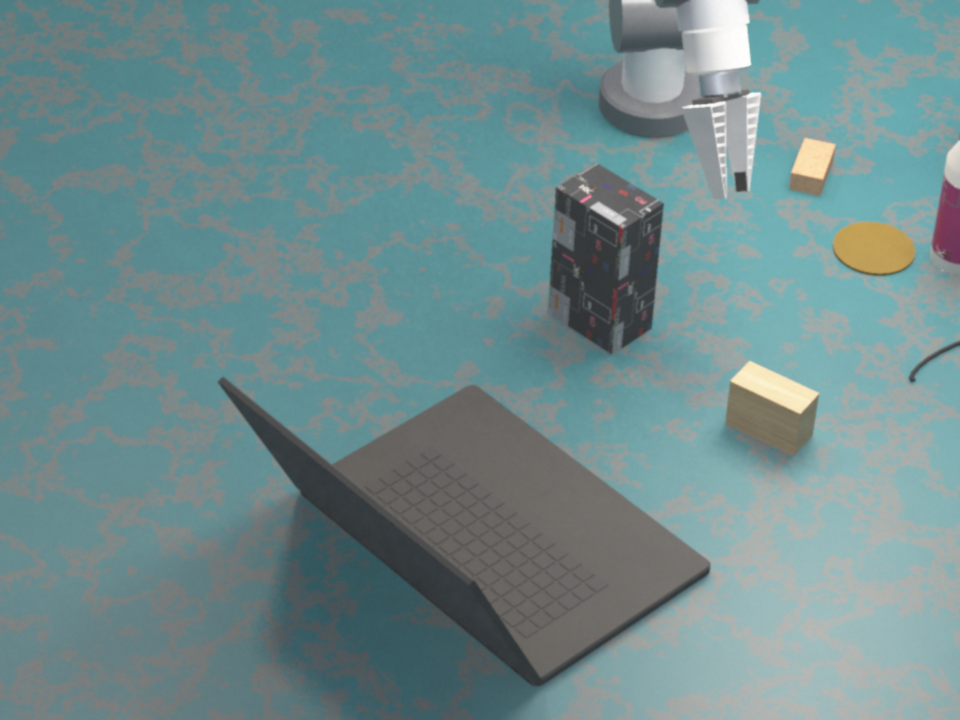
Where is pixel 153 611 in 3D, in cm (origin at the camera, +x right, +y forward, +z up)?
(-32.0, 277.3, -24.6)

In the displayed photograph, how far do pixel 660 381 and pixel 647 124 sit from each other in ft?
1.431

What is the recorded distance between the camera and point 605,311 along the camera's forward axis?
3.055 m

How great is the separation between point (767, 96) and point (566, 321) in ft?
1.672

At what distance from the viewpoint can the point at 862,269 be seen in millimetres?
3203

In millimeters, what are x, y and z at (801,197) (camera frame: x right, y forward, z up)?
(375, 3306, 190)

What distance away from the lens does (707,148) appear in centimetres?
294.0

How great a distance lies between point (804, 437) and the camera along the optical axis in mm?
2975

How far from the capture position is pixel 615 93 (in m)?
3.390

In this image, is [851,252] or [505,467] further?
[851,252]

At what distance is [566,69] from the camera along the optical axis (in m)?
3.484

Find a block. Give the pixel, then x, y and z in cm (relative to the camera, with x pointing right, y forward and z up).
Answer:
(771, 408), at (30.4, 295.2, -5.1)

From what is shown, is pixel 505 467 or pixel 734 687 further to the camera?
pixel 505 467

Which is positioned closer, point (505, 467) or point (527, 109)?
point (505, 467)

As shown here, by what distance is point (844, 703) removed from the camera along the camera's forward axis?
2713 mm

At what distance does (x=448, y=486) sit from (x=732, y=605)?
0.319 meters

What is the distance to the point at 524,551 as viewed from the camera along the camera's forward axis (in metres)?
2.834

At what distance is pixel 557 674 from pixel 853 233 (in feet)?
2.553
